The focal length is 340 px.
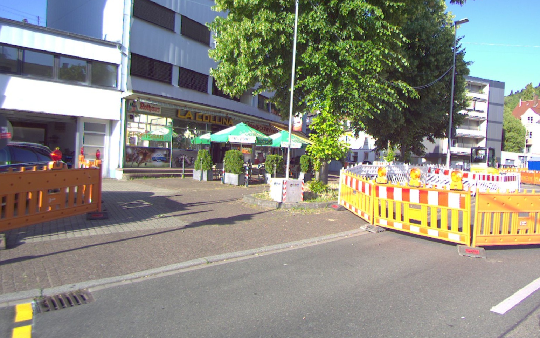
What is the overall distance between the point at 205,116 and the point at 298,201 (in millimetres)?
11824

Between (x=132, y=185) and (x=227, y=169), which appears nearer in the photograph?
(x=132, y=185)

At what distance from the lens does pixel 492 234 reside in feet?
19.8

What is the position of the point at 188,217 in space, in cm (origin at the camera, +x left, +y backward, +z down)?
(184, -793, 105)

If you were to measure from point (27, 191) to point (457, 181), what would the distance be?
21561mm

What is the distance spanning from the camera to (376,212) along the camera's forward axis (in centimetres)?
948

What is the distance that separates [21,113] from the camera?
17.0m

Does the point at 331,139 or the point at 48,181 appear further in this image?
the point at 331,139

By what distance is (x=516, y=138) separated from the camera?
65.6 meters

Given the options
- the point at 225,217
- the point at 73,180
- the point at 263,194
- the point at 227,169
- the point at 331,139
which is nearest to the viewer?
the point at 73,180

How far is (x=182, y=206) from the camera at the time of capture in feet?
30.2

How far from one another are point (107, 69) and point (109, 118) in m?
2.40

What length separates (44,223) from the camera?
6732 mm

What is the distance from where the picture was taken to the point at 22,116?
18.9m

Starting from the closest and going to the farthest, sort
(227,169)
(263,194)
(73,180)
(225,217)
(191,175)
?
(73,180)
(225,217)
(263,194)
(227,169)
(191,175)

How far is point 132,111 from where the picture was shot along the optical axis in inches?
656

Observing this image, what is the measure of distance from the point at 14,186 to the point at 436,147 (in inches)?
2121

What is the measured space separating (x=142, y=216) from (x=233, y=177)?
744cm

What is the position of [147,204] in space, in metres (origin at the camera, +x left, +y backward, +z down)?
(3.21, -9.26, 0.89)

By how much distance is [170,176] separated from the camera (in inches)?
673

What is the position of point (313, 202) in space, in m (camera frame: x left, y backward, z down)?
(-1.24, -9.66, 0.91)

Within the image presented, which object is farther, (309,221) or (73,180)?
(309,221)

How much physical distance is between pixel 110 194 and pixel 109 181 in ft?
13.9
